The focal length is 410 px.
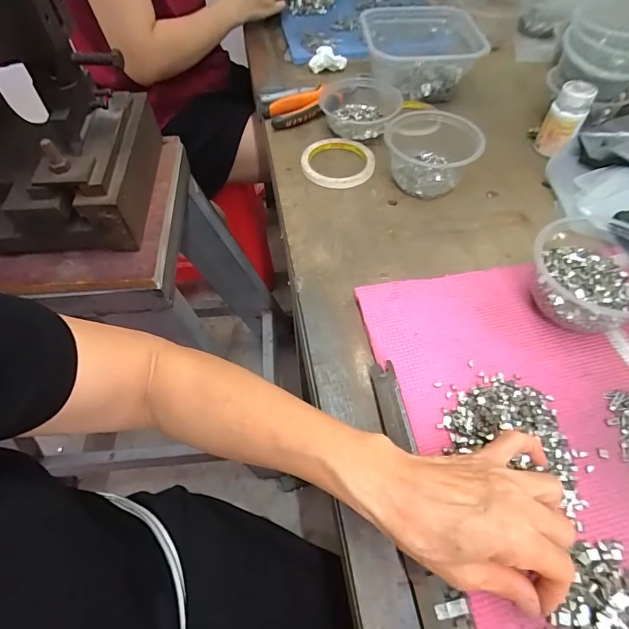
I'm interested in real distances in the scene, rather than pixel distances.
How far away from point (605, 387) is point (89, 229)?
562mm

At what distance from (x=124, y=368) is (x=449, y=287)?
12.25 inches

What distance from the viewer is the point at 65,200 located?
0.46m

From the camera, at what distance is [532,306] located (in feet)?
1.34

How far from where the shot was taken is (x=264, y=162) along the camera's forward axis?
0.88 meters

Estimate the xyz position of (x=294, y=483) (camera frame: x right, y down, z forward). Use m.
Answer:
(-0.046, 0.403, 0.973)

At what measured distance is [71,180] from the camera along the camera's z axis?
1.475 ft

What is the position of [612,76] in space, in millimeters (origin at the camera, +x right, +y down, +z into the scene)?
(365, -292, 502)

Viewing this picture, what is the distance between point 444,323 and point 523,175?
27.8cm

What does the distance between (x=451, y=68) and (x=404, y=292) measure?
393mm

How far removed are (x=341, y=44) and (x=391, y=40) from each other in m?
0.09

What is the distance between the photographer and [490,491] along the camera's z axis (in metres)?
0.24

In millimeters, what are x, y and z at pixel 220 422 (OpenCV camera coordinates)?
(-67, 77, 291)

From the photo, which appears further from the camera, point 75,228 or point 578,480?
point 75,228

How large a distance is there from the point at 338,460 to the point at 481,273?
271 mm

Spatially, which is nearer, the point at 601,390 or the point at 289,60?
the point at 601,390

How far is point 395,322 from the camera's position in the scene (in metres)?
0.40

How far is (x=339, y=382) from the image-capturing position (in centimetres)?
37.7

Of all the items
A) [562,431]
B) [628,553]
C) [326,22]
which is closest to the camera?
[628,553]

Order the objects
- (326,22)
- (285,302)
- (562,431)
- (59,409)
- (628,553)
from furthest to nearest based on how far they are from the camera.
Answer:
(285,302)
(326,22)
(562,431)
(628,553)
(59,409)

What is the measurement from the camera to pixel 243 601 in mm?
434

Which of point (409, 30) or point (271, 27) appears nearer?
point (409, 30)

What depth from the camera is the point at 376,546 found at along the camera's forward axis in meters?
0.30
